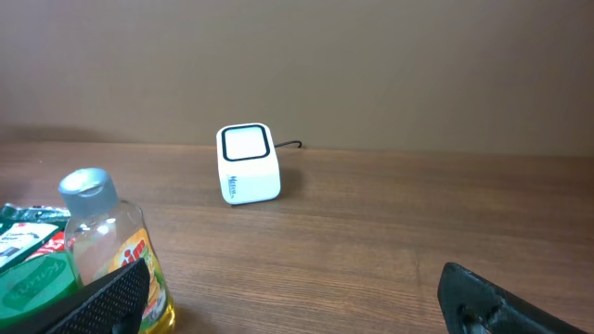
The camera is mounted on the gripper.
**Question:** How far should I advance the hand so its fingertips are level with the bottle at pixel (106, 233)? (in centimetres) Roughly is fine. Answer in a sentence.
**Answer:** The remaining forward travel before the fingers are even with the bottle at pixel (106, 233) is 10cm.

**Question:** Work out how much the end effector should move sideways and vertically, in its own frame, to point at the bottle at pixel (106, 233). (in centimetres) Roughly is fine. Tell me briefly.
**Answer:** It's 13cm left and 6cm down in the gripper's frame.

